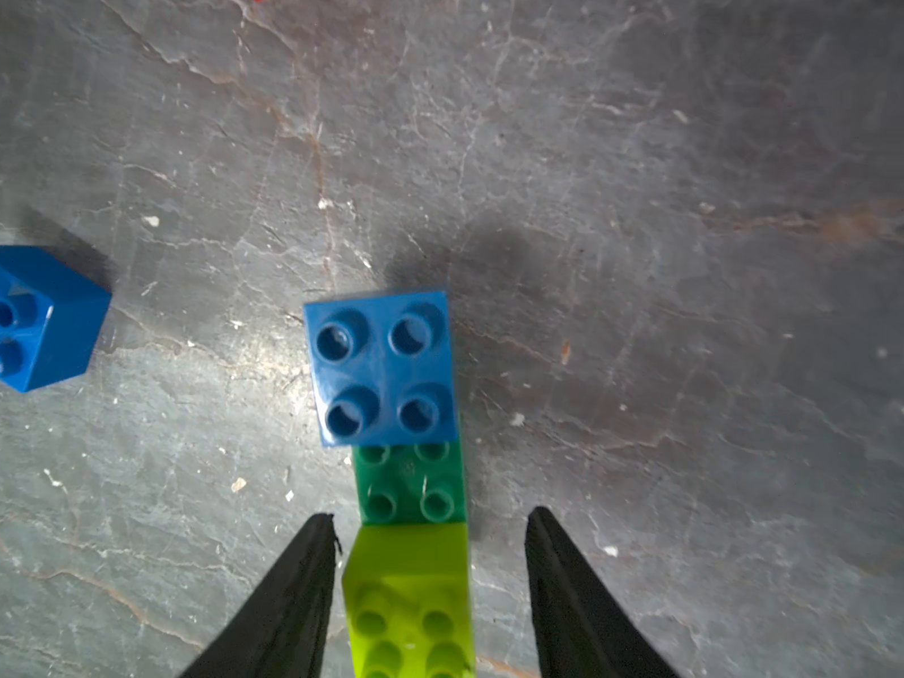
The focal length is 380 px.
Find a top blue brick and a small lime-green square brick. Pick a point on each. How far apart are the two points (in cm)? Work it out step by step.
Top blue brick: at (379, 342), depth ≈ 8.2 cm
Small lime-green square brick: at (406, 573), depth ≈ 9.3 cm
Difference in the image plane ≈ 5.3 cm
Depth difference = 9.3 - 8.2 = 1.1 cm
Straight-line distance = √(difference in the image plane² + depth difference²) = √(5.3² + 1.1²) = 5.4 cm
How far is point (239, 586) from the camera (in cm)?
14.4
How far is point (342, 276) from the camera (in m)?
0.120
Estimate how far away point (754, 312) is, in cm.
11.0
